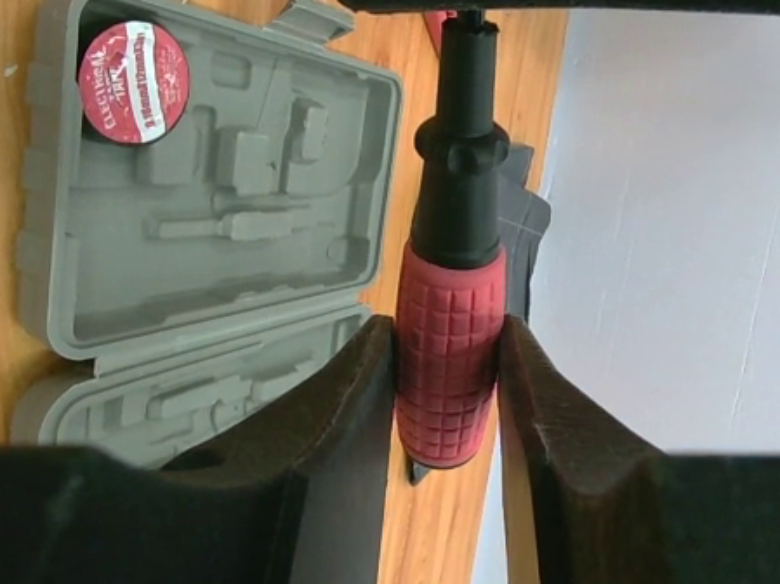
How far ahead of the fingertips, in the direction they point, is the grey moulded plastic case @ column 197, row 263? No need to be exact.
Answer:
10cm from the fingertips.
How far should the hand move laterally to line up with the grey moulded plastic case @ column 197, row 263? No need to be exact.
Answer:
Best guess: 11cm to the left.
